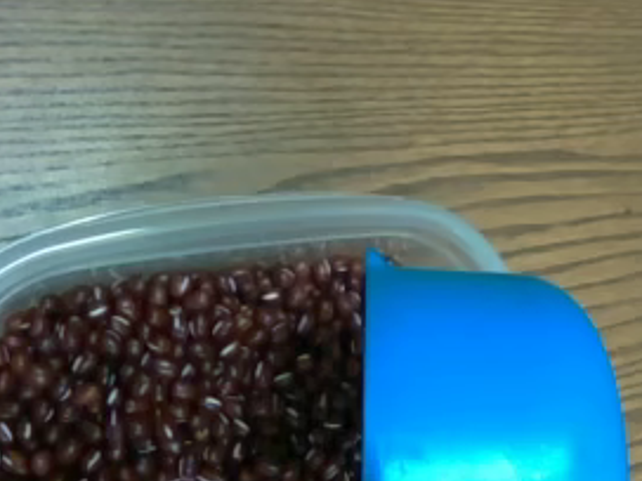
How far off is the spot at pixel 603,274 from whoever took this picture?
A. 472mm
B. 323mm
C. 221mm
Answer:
B
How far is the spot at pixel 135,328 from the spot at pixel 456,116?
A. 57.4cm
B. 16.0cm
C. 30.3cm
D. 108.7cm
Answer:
B
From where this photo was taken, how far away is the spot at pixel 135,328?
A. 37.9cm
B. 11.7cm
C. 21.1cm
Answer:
C
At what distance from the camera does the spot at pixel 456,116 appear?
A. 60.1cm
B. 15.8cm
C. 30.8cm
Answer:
C
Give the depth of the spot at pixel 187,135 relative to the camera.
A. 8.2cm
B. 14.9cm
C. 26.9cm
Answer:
C
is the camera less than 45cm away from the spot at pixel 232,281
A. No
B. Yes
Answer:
B
